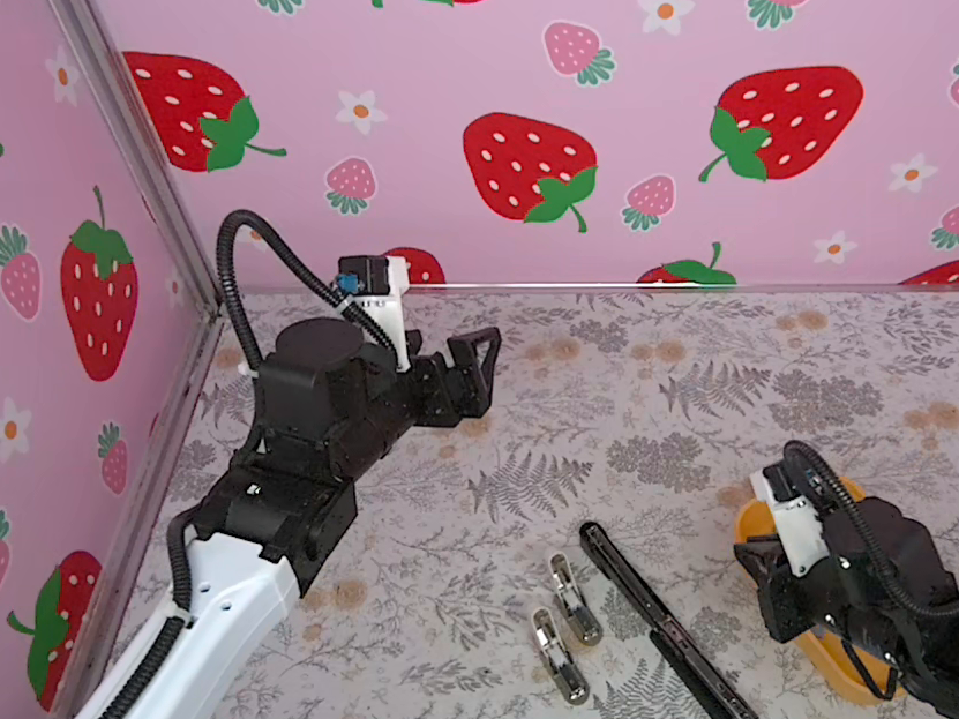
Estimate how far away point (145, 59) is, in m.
0.984
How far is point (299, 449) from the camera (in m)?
0.566
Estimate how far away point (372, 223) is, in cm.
117.9
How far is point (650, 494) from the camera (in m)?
1.027
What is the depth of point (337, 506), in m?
0.562
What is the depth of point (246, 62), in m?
0.996
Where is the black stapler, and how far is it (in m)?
(680, 656), 0.873 m
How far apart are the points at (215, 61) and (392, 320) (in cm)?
54.4
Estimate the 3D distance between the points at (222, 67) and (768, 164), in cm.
69.2
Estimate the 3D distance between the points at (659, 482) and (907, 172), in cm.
53.8
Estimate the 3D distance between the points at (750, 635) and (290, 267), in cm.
61.7
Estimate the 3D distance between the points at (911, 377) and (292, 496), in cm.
87.8
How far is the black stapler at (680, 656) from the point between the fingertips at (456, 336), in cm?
40.9
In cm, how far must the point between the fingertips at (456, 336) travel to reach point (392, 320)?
10.6
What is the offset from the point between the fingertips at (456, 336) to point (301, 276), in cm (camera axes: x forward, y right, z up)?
-14.5, -9.3, 3.7
